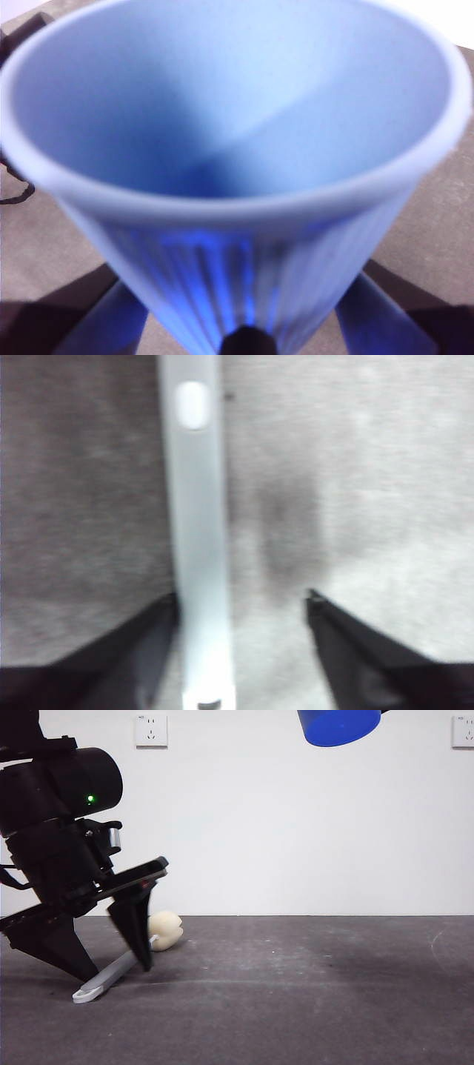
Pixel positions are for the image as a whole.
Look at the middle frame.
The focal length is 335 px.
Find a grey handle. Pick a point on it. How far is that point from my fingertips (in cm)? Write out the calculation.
Where the fingertips would meet: at (242, 600), depth ≈ 13.3 cm
Grey handle: at (196, 541), depth ≈ 12.1 cm
Forward = object depth − fingertip depth = 12.1 − 13.3 = -1.2 cm
Right of the fingertips ≈ -1.7 cm
Down from the fingertips ≈ -2.4 cm
Total distance = √(forward² + right² + down²) = √((-1.2)² + (-1.7)² + (-2.4)²) = 3.2 cm
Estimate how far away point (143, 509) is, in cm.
12.9
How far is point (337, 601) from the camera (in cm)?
16.1
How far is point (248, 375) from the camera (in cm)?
14.2
